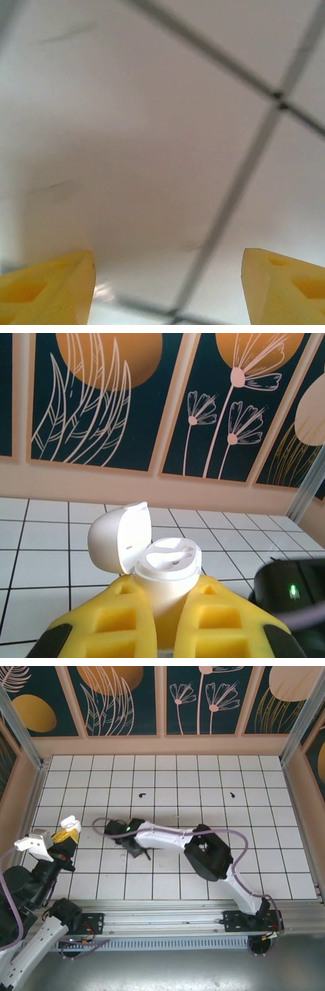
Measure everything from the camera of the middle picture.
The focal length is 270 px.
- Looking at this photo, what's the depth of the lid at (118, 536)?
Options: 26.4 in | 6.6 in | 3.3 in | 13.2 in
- 3.3 in
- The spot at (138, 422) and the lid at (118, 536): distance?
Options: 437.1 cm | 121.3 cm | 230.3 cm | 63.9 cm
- 63.9 cm
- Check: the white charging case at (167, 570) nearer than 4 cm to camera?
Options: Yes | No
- No
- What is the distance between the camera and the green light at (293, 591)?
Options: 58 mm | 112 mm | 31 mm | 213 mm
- 213 mm
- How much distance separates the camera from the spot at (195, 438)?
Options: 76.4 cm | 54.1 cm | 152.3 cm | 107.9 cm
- 76.4 cm
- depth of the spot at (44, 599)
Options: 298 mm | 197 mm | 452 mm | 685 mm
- 452 mm
